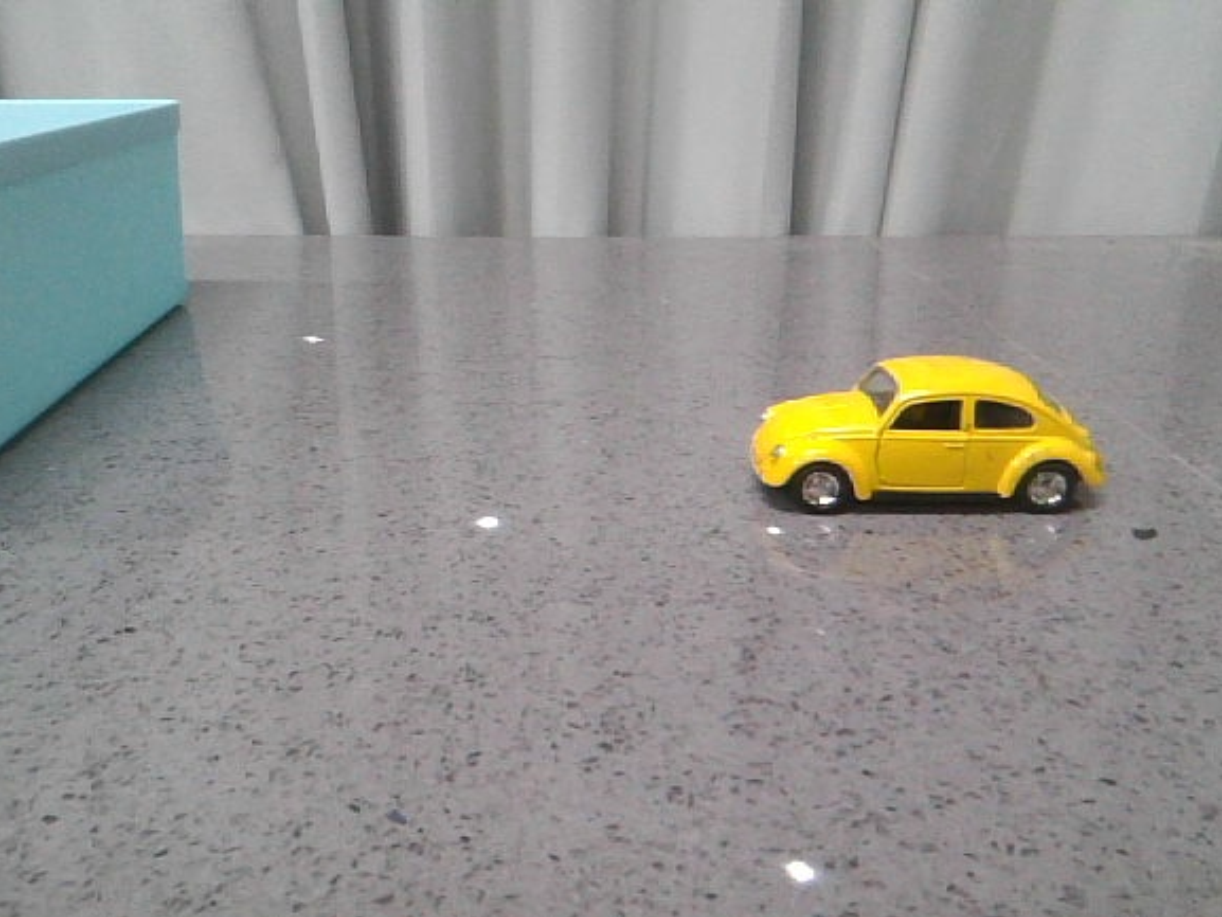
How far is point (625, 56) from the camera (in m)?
0.78
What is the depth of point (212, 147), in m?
0.72
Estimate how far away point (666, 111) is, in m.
0.76
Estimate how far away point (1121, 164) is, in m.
0.76
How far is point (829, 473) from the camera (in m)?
0.31
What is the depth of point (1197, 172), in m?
0.74
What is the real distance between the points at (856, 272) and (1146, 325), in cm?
23.1
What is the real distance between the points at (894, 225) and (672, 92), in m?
0.19
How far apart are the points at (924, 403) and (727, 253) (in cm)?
46.9
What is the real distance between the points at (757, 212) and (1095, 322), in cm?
28.6
